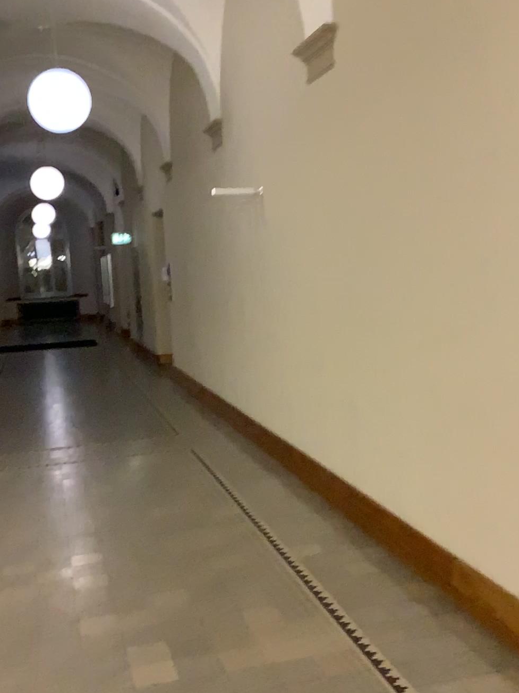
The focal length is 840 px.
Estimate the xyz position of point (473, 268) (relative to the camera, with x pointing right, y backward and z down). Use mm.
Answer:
(1003, -3955, -367)

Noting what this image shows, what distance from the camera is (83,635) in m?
4.12

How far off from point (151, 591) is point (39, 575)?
2.45 feet

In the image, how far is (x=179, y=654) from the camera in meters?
3.89

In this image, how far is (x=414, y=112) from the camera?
14.4 ft

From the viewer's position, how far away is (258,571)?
483 centimetres

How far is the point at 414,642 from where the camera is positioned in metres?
3.88

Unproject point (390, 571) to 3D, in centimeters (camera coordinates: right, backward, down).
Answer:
(75, -489, 129)

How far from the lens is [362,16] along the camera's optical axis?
483 centimetres

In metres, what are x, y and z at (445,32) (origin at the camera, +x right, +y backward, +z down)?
(0.89, -4.02, -1.50)

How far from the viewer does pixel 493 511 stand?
155 inches

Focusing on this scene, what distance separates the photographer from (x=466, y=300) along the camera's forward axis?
13.3 ft

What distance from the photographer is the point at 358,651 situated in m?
3.82
